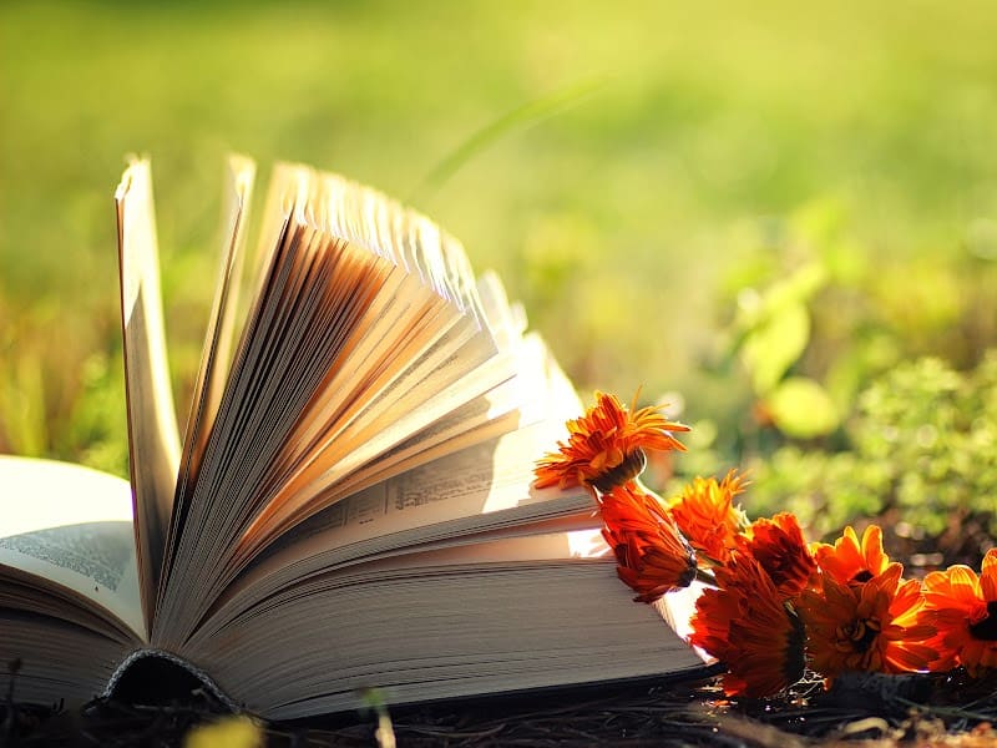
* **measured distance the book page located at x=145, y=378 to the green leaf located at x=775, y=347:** 12.2in
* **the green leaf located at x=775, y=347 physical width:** 0.8in
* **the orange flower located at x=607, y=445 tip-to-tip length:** 1.6in
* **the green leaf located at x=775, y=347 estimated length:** 1.5in
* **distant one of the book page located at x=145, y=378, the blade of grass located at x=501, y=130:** the blade of grass
